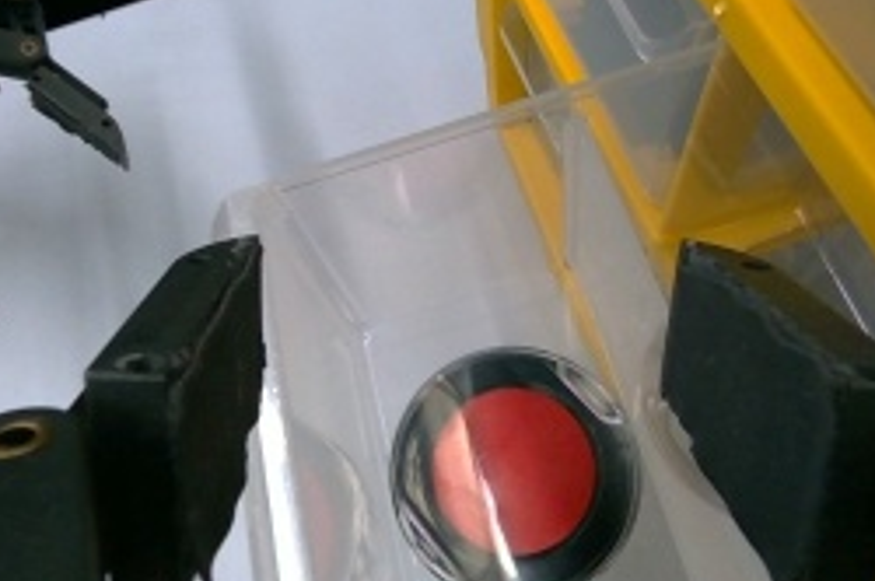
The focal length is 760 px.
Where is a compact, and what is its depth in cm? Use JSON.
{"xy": [512, 449], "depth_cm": 20.0}
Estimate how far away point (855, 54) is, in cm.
12.6
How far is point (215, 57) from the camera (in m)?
0.440
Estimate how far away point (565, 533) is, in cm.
18.9
